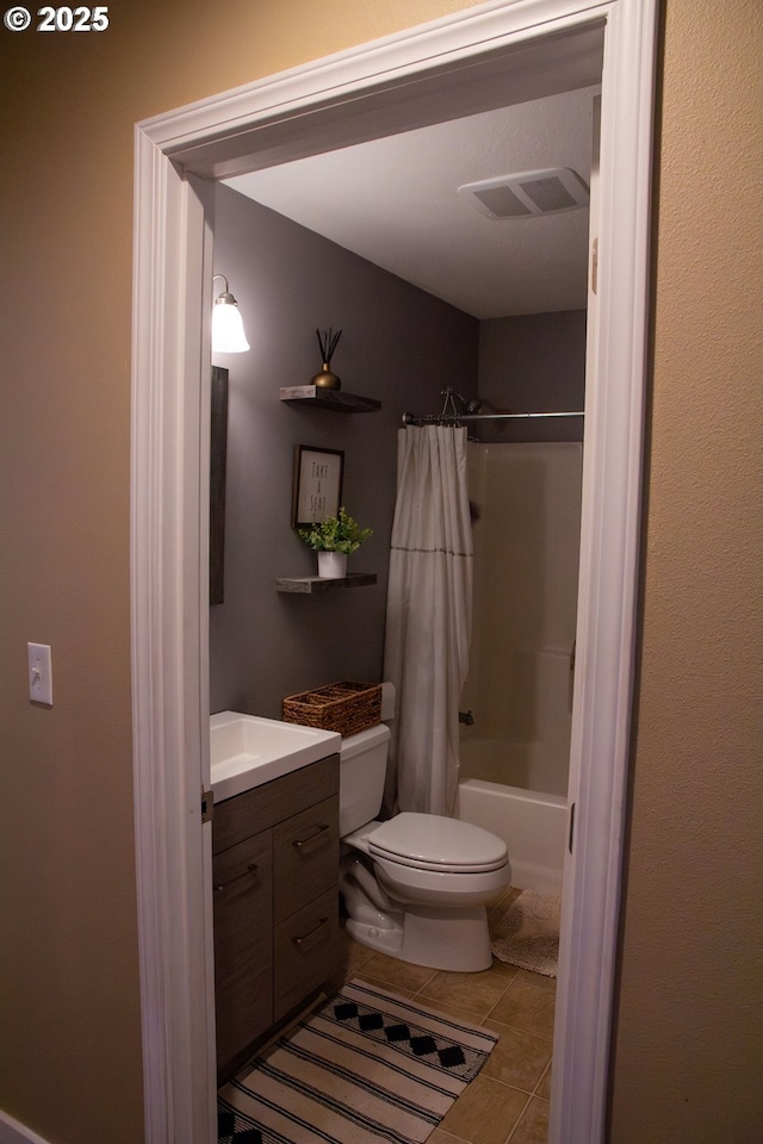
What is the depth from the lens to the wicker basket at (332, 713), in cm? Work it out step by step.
Edges: (281, 708), (381, 711)
Actual size parallel to the image plane ≈ 34.5 cm
Size in the image = √((381 − 281)² + (711 − 708)²) = 100 px
Focal length ≈ 770 px
Distance from the camera = focal length × actual size / size in the image = 770 × 34.5 / 100 = 265.6 cm
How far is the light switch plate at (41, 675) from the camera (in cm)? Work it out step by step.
Edges: (39, 643), (41, 706)
Actual size parallel to the image plane ≈ 12.5 cm
Size in the image = √((41 − 39)² + (706 − 643)²) = 63 px
Distance from the camera = focal length × actual size / size in the image = 770 × 12.5 / 63 = 152.8 cm
